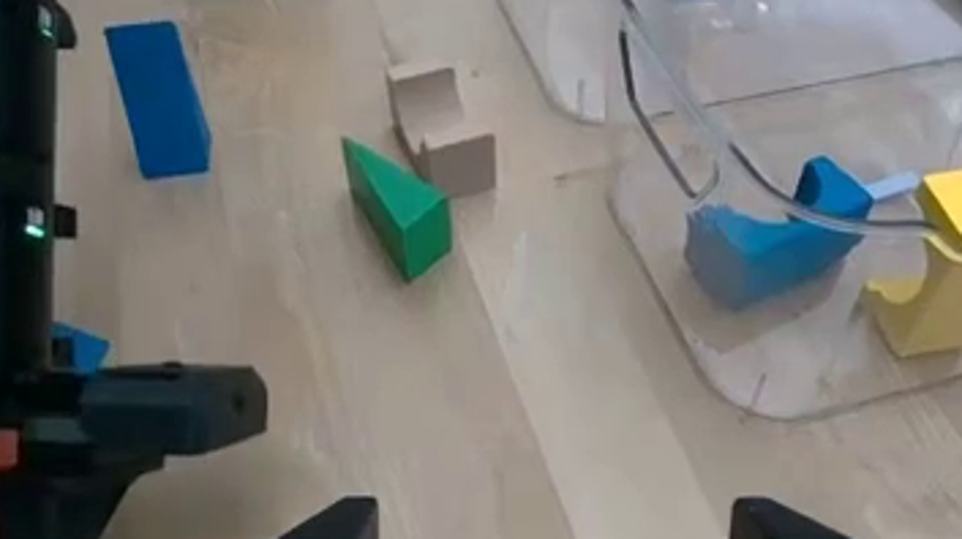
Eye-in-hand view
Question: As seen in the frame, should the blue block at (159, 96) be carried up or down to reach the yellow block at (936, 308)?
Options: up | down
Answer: down

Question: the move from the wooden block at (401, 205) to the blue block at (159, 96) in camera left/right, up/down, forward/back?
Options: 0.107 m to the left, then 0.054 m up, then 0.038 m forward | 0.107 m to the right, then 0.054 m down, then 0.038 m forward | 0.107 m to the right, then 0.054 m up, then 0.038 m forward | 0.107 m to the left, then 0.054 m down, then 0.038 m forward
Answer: 0.107 m to the left, then 0.054 m up, then 0.038 m forward

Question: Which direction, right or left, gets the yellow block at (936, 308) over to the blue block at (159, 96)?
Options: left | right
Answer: left

